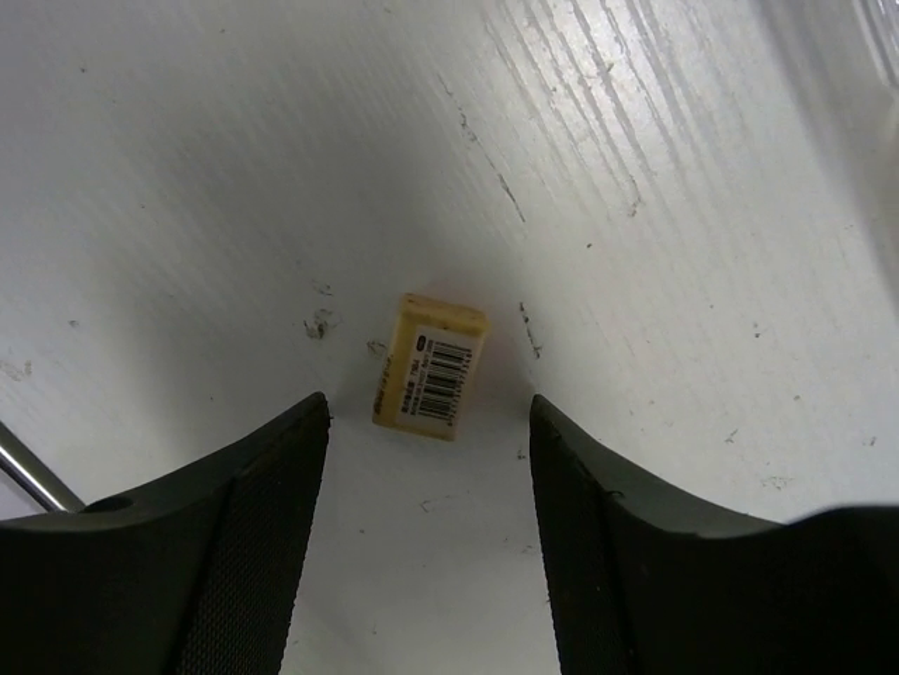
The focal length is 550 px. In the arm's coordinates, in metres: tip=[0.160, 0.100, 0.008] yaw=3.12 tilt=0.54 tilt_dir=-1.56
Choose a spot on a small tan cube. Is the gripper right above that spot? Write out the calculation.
Small tan cube: at (431, 359)
Where the gripper would land: (426, 407)
Gap right in the picture ≈ 0.002 m
Gap up in the picture ≈ 0.018 m
Picture right, in the arm's axes = (cos(yaw), sin(yaw)) = (cos(3.12), sin(3.12)) = (-1.000, 0.022)
Picture up, in the arm's axes = (-sin(yaw), cos(yaw)) = (-0.022, -1.000)
Move = gap right × picture right + gap up × picture up = 0.002 × (-1.000, 0.022) + 0.018 × (-0.022, -1.000) = (-0.002, -0.018) m
Target = tip + move = (0.160, 0.100) + (-0.002, -0.018) = (0.158, 0.082) m
Length of the move = √((-0.002)² + (-0.018)²) = 0.018 m
Lined up (within 0.02 m)? 0.018 < 0.02, so yes
